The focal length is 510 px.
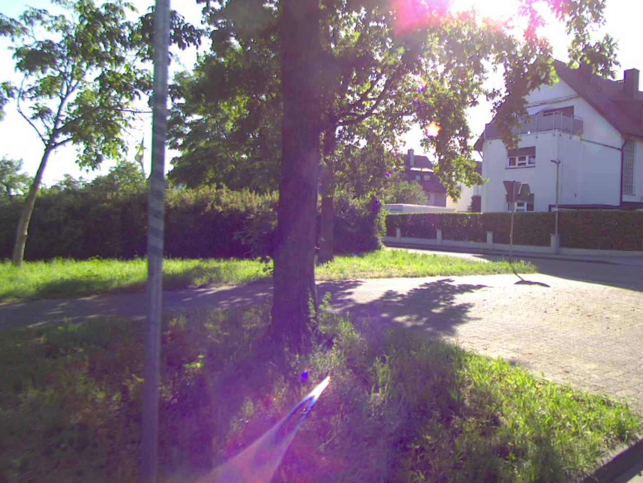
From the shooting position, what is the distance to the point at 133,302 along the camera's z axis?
25.4 ft

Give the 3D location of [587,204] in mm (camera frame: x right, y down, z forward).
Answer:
(15487, -2050, 28802)

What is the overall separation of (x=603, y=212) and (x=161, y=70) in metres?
25.9

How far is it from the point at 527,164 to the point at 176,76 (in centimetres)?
3147

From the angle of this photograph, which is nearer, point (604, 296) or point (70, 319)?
point (70, 319)

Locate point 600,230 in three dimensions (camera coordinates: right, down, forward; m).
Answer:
(13.49, -0.52, 23.92)

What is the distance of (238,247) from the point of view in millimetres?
19091

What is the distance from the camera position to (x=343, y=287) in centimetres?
958

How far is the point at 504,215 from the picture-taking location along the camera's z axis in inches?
1117

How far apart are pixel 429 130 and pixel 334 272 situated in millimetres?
5778

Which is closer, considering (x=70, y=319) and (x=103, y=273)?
(x=70, y=319)

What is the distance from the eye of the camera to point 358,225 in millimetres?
21969

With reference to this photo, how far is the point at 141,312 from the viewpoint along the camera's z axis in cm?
681

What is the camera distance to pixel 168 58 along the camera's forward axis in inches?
82.7

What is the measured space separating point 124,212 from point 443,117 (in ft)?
38.0

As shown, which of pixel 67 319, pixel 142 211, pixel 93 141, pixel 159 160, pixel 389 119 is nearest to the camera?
pixel 159 160

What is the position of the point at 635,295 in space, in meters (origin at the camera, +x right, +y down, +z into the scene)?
(6.22, 1.03, 9.75)

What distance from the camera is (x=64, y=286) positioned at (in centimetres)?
843

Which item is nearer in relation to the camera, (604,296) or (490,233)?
(604,296)

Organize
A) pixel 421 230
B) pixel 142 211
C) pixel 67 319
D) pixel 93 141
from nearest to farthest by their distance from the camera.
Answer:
pixel 67 319 → pixel 93 141 → pixel 142 211 → pixel 421 230

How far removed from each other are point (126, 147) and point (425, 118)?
7605 millimetres

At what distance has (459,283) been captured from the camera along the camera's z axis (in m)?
11.0

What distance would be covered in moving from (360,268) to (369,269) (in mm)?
284
